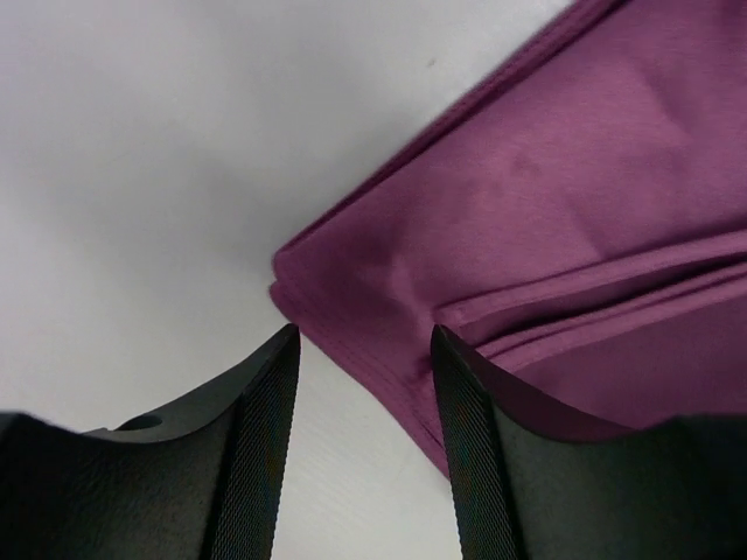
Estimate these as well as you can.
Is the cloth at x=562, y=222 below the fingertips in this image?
No.
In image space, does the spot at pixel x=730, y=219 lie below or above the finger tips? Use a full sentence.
In the photo, the spot at pixel x=730, y=219 is above the finger tips.
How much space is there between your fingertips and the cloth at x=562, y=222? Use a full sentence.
Measured from the fingertips, the cloth at x=562, y=222 is 7.7 cm away.
